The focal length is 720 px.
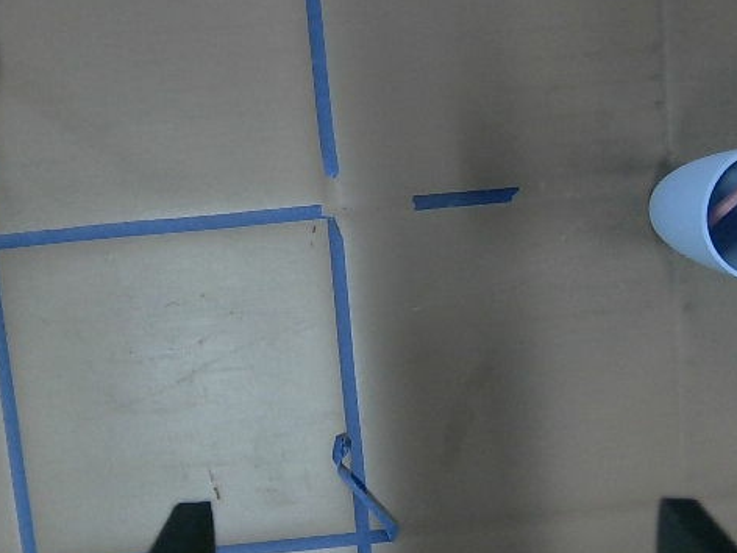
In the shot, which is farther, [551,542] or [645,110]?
[551,542]

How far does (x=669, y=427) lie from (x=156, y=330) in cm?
37.3

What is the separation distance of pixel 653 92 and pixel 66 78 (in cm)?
40.0

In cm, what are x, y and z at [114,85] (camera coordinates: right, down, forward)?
(-17.1, -12.9, 48.7)

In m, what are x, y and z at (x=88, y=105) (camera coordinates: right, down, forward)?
(-0.189, -0.116, 0.488)

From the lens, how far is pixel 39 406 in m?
0.52

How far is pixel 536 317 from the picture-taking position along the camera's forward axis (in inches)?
20.12

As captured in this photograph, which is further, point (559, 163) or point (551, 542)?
point (551, 542)

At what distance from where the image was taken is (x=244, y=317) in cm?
51.1

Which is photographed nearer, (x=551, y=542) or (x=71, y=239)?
(x=71, y=239)

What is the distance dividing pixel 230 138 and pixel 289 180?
4.9cm

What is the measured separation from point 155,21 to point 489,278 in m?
0.29

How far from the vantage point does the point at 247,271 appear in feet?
1.66

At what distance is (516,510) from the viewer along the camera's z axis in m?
0.53

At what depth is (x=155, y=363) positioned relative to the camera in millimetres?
515

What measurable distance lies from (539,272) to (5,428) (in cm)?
39.3

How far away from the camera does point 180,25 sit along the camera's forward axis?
0.48 meters

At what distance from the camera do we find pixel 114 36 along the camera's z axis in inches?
18.97

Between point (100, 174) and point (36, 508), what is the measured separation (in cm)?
24.5

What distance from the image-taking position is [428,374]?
0.52 metres

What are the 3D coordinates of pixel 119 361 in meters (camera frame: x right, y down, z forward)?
(-0.175, 0.059, 0.515)
